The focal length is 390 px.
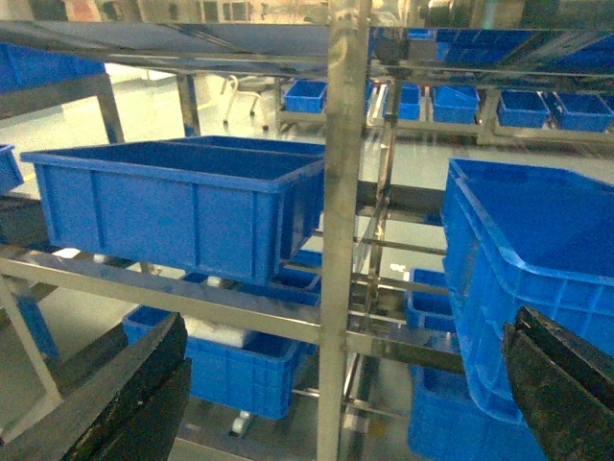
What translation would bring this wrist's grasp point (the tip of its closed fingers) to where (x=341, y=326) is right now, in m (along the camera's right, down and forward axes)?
(0.027, 0.098, 0.438)

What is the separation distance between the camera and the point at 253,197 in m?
0.566

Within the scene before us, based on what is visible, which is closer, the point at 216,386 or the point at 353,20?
the point at 353,20

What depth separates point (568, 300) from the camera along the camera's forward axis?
32.4 cm

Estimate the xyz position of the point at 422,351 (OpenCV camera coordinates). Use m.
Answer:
(0.145, 0.152, 0.524)

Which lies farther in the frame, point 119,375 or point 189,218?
point 189,218

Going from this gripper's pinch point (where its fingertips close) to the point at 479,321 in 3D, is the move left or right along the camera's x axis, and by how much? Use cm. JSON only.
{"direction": "right", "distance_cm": 17.2}

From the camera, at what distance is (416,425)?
798mm

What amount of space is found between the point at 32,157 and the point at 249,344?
61.3 cm

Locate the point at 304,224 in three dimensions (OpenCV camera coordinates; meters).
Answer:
(-0.021, -0.029, 0.767)

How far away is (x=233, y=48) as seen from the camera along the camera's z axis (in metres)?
0.608

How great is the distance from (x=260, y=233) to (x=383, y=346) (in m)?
0.242

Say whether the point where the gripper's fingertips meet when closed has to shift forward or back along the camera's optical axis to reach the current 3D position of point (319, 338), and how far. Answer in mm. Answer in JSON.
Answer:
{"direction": "forward", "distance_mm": 461}

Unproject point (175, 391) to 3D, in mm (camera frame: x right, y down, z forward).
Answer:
(-33, 36, 91)

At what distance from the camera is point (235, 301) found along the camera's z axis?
1.953 ft

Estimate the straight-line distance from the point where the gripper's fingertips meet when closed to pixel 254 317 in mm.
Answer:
496

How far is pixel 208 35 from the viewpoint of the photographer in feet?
1.669

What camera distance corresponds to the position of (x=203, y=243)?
24.52 inches

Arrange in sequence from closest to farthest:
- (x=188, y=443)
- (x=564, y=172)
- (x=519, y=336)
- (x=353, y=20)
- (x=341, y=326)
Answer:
1. (x=519, y=336)
2. (x=353, y=20)
3. (x=341, y=326)
4. (x=188, y=443)
5. (x=564, y=172)

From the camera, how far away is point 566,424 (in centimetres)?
8.2

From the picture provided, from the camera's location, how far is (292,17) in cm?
36.8

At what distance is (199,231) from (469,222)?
404mm

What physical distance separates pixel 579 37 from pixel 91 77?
1.260m

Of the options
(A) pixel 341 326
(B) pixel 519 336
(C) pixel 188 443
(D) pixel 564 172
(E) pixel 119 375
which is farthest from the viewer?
(D) pixel 564 172

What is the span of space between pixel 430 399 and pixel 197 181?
0.596 metres

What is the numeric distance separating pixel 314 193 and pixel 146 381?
73.2 cm
